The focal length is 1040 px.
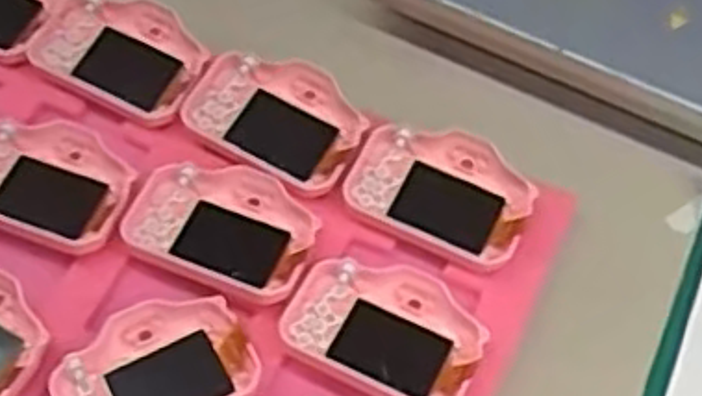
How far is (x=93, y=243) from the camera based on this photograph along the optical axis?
47.2 cm

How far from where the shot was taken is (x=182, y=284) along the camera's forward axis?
478 mm

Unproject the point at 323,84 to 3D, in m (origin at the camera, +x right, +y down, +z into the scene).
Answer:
(-0.014, -0.056, 0.517)

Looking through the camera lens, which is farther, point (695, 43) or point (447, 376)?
point (695, 43)

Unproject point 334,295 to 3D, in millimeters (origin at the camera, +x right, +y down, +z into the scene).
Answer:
(-7, 43, 465)

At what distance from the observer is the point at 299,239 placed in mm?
478

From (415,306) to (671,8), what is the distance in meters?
0.194

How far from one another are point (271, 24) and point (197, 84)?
0.228 meters

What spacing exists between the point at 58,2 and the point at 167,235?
0.148 metres

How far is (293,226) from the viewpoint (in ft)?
1.581

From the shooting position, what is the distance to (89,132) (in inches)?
19.63

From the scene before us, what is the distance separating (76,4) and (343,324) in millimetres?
218

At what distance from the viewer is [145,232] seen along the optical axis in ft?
1.558

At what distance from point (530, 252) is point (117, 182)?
7.62 inches

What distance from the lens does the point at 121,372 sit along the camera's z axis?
44.7cm

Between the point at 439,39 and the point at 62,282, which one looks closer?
the point at 62,282

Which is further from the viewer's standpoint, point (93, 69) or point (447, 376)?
point (93, 69)

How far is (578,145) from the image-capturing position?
0.533 meters

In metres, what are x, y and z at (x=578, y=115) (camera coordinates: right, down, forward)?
(0.115, -0.042, 0.531)

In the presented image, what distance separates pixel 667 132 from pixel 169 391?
0.894 ft

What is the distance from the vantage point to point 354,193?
19.18 inches
